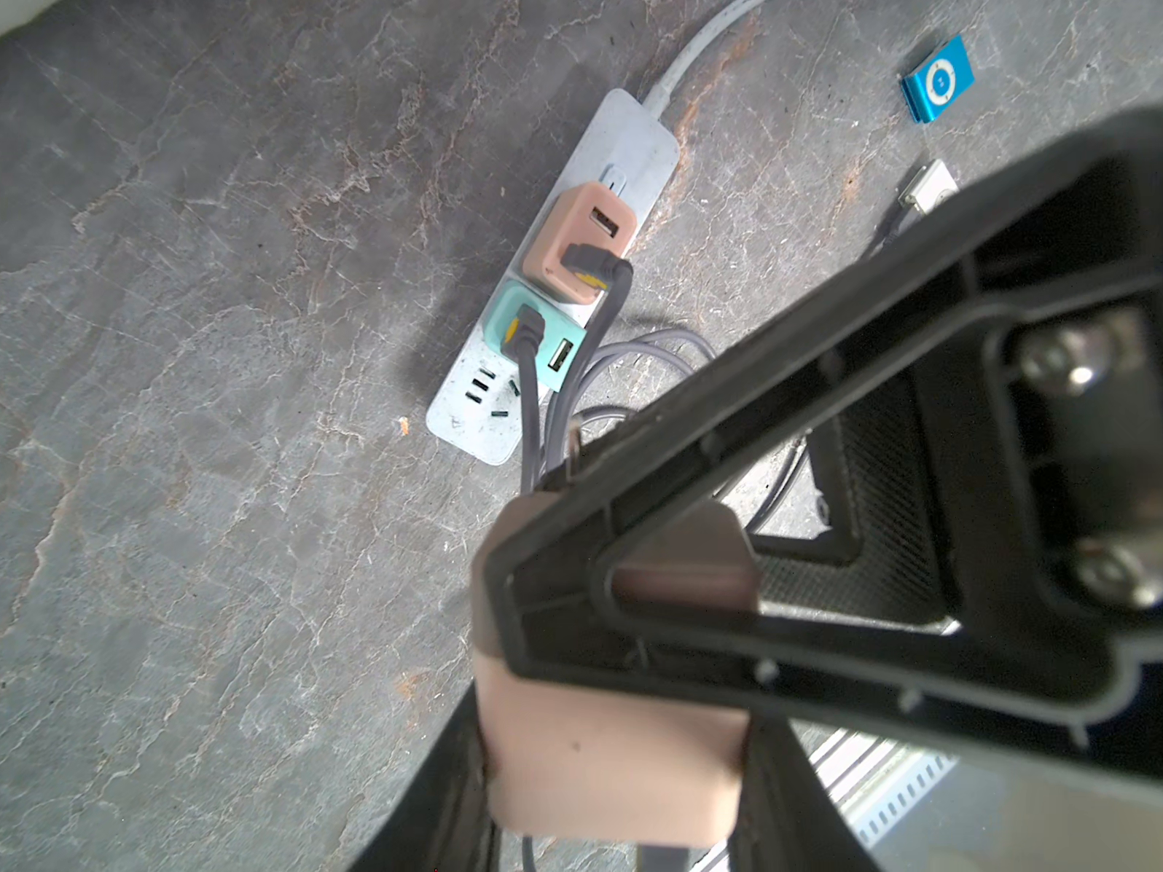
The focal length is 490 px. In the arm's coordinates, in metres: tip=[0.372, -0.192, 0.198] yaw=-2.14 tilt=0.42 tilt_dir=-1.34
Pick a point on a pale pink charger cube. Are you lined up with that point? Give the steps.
Pale pink charger cube: at (605, 754)
Where the gripper would land: (609, 697)
Gap right in the picture ≈ -0.007 m
Gap up in the picture ≈ 0.007 m, ignoring height (the point only appears below the landing spot because of the viewpoint)
Picture right, in the arm's axes = (cos(yaw), sin(yaw)) = (cos(-2.14), sin(-2.14)) = (-0.539, -0.842)
Picture up, in the arm's axes = (-sin(yaw), cos(yaw)) = (0.842, -0.539)
Move = gap right * picture right + gap up * picture up = -0.007 * (-0.539, -0.842) + 0.007 * (0.842, -0.539) = (0.010, 0.002) m
Target = tip + move = (0.372, -0.192) + (0.010, 0.002) = (0.382, -0.190) m
Length of the move = sqrt(0.010^2 + 0.002^2) = 0.010 m
Lined up (within 0.02 m)? 0.010 < 0.02, so yes
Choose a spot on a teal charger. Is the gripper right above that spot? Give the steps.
Teal charger: at (500, 304)
Where the gripper would land: (609, 697)
Gap right in the picture ≈ -0.007 m
Gap up in the picture ≈ 0.076 m
Picture right, in the arm's axes = (cos(yaw), sin(yaw)) = (cos(-2.14), sin(-2.14)) = (-0.539, -0.842)
Picture up, in the arm's axes = (-sin(yaw), cos(yaw)) = (0.842, -0.539)
Move = gap right * picture right + gap up * picture up = -0.007 * (-0.539, -0.842) + 0.076 * (0.842, -0.539) = (0.068, -0.035) m
Target = tip + move = (0.372, -0.192) + (0.068, -0.035) = (0.440, -0.227) m
Length of the move = sqrt(0.068^2 + (-0.035)^2) = 0.076 m
Lined up (within 0.02 m)? 0.076 >= 0.02, so no
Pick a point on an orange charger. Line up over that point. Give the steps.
Orange charger: at (560, 217)
Where the gripper would land: (609, 697)
Gap right in the picture ≈ 0.016 m, ignoring height (the point only appears left of the landing spot because of the viewpoint)
Gap up in the picture ≈ 0.106 m
Picture right, in the arm's axes = (cos(yaw), sin(yaw)) = (cos(-2.14), sin(-2.14)) = (-0.539, -0.842)
Picture up, in the arm's axes = (-sin(yaw), cos(yaw)) = (0.842, -0.539)
Move = gap right * picture right + gap up * picture up = 0.016 * (-0.539, -0.842) + 0.106 * (0.842, -0.539) = (0.081, -0.071) m
Target = tip + move = (0.372, -0.192) + (0.081, -0.071) = (0.453, -0.263) m
Length of the move = sqrt(0.081^2 + (-0.071)^2) = 0.108 m
Lined up already (within 0.02 m)? 0.108 >= 0.02, so no
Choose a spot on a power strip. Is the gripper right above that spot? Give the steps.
Power strip: at (640, 138)
Where the gripper would land: (609, 697)
Gap right in the picture ≈ 0.063 m
Gap up in the picture ≈ 0.150 m
Picture right, in the arm's axes = (cos(yaw), sin(yaw)) = (cos(-2.14), sin(-2.14)) = (-0.539, -0.842)
Picture up, in the arm's axes = (-sin(yaw), cos(yaw)) = (0.842, -0.539)
Move = gap right * picture right + gap up * picture up = 0.063 * (-0.539, -0.842) + 0.150 * (0.842, -0.539) = (0.092, -0.134) m
Target = tip + move = (0.372, -0.192) + (0.092, -0.134) = (0.464, -0.326) m
Length of the move = sqrt(0.092^2 + (-0.134)^2) = 0.163 m
Lined up (within 0.02 m)? 0.163 >= 0.02, so no
